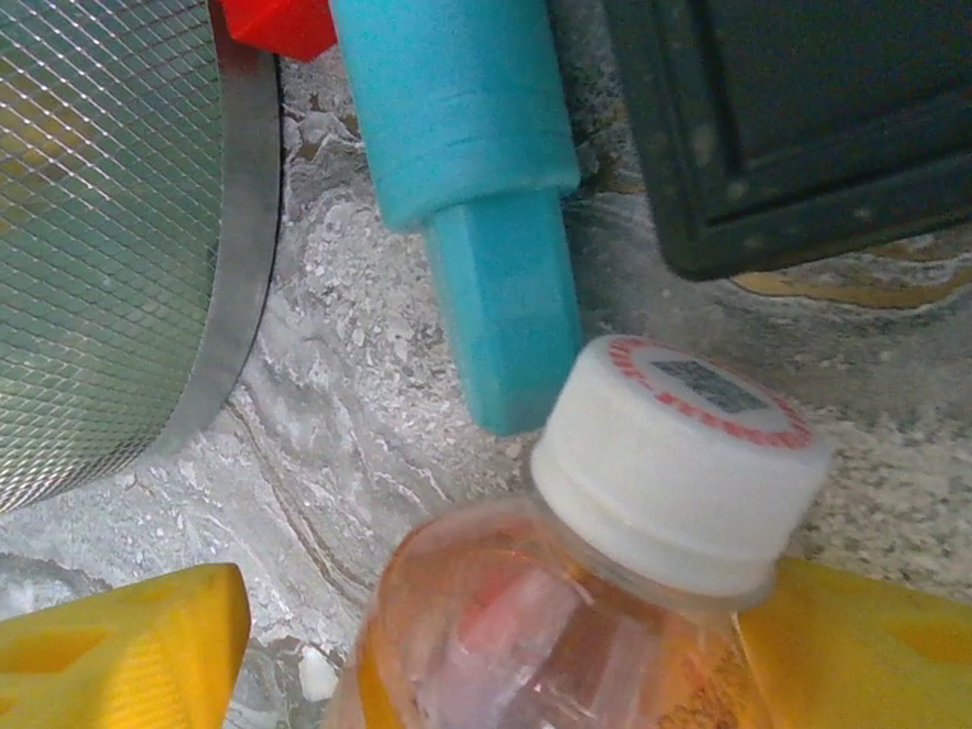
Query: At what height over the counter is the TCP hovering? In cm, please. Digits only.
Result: 2.6
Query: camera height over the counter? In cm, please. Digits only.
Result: 9.7
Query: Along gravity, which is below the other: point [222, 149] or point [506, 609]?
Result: point [222, 149]
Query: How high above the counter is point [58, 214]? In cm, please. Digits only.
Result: 4.9
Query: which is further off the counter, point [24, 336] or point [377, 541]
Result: point [24, 336]
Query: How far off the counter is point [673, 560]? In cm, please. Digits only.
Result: 4.1
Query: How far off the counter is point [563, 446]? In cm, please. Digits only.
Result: 3.9
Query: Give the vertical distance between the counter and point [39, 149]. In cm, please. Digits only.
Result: 5.2
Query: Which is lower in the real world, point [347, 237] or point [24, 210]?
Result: point [347, 237]
